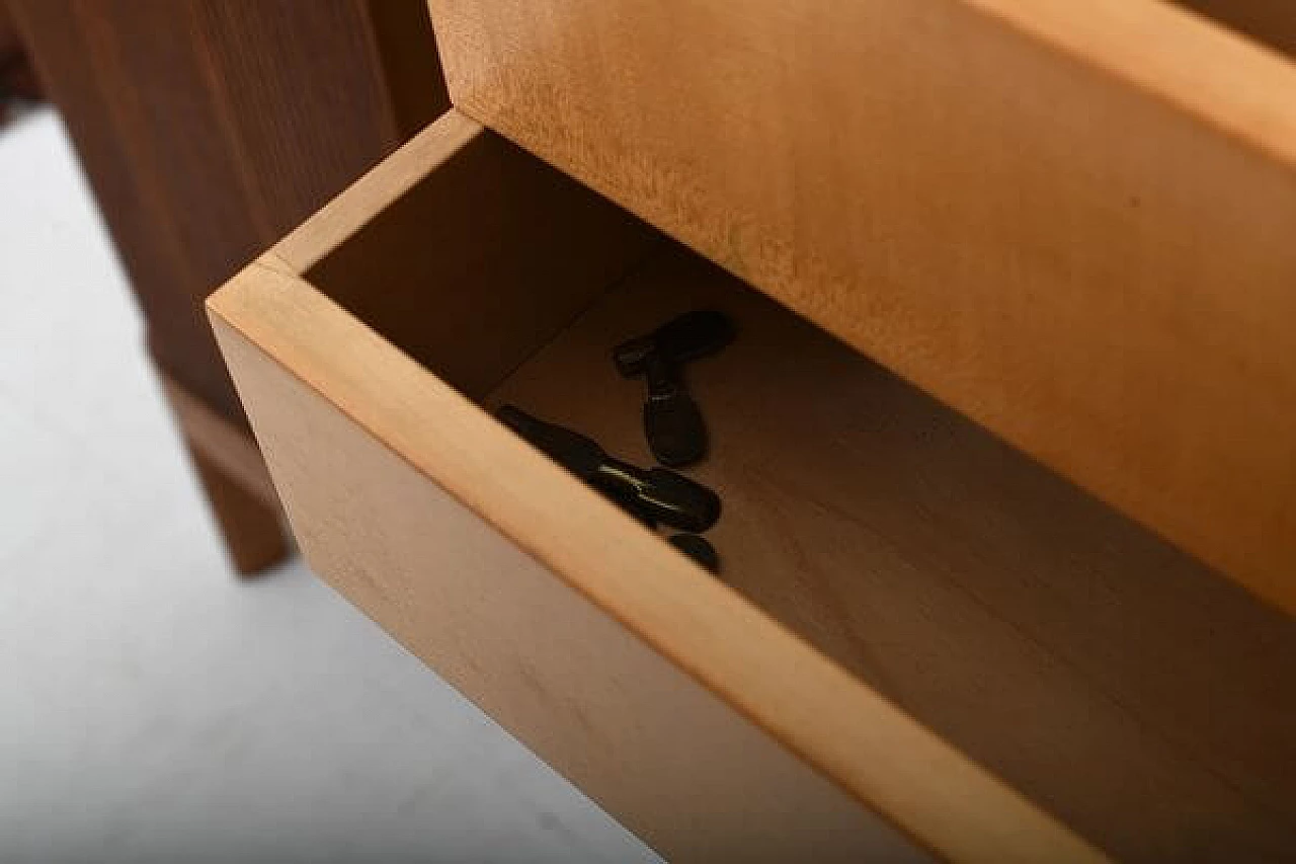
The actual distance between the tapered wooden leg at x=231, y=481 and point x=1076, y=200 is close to 68.4 centimetres.
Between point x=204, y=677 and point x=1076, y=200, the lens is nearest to point x=1076, y=200.
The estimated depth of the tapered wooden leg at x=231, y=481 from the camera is 125.8 centimetres.
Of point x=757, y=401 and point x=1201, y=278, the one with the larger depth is point x=757, y=401.
